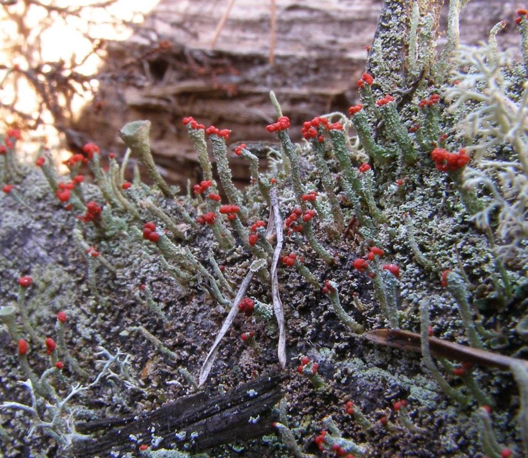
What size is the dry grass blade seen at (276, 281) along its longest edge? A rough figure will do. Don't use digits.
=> Three centimetres.
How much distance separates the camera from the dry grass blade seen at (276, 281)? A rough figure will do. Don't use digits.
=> Thirteen centimetres.
